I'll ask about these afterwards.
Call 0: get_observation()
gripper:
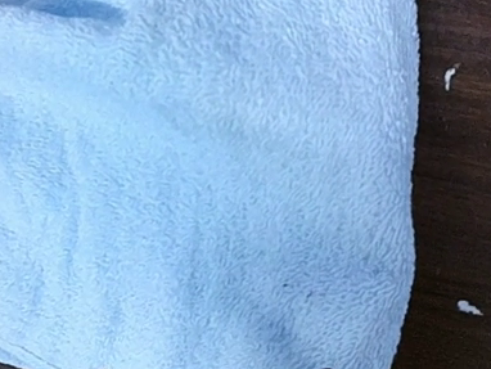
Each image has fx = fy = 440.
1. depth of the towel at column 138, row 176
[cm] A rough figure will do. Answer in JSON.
{"result_cm": 13}
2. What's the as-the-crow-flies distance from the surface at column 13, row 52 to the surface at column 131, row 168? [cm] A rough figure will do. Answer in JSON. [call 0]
{"result_cm": 6}
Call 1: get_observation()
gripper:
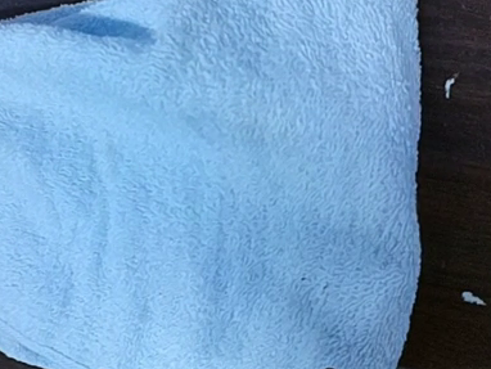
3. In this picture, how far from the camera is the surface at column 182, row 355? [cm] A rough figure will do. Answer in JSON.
{"result_cm": 14}
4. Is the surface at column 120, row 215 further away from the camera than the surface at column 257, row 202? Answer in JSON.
{"result": true}
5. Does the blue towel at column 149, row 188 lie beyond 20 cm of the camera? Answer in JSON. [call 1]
{"result": false}
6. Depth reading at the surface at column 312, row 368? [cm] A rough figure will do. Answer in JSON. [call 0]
{"result_cm": 11}
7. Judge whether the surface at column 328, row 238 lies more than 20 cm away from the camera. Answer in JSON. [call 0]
{"result": false}
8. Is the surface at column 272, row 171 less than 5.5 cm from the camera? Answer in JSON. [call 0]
{"result": false}
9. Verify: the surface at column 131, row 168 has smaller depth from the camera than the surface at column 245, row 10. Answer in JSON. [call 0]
{"result": false}
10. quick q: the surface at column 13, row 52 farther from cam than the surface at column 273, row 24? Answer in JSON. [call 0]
{"result": true}
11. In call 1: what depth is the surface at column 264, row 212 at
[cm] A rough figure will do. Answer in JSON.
{"result_cm": 13}
